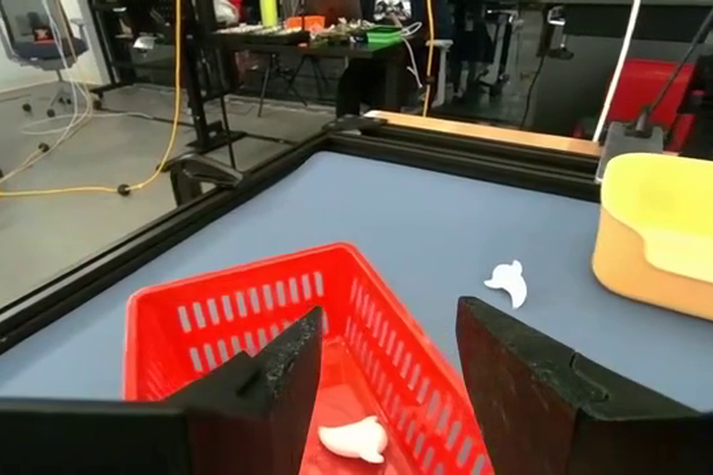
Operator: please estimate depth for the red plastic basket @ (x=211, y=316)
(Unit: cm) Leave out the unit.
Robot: 21.4
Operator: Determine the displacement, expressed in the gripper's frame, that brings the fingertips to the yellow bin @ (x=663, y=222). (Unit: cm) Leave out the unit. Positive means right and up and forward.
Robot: [+23.0, -3.9, +20.7]
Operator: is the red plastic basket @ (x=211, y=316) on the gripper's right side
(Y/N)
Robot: N
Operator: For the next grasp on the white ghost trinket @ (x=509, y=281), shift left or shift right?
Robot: right
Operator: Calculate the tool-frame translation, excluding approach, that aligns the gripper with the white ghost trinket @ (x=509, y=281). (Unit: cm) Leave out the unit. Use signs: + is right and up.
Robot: [+10.1, -6.6]
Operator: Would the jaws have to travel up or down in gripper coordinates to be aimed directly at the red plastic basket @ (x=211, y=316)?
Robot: down
